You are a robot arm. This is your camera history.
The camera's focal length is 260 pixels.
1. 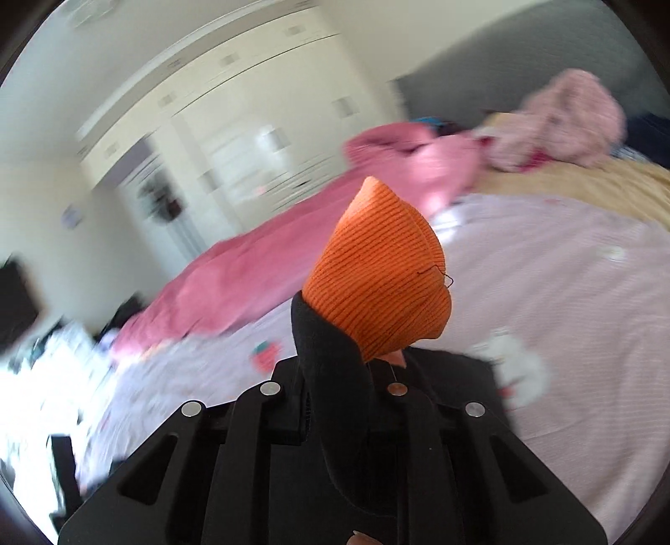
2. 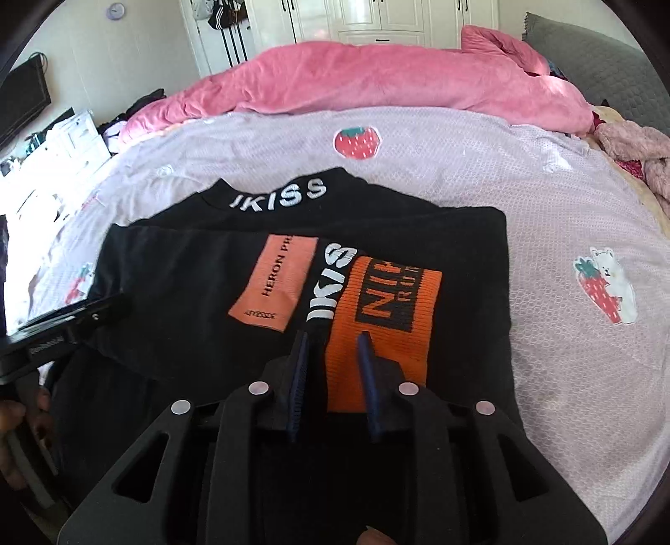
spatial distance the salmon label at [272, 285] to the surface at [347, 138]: 0.23 metres
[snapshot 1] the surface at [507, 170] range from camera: 0.56 metres
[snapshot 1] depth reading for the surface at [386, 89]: 2.19 metres
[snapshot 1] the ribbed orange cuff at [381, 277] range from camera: 0.09 metres
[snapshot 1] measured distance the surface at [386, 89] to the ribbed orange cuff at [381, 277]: 2.96 metres
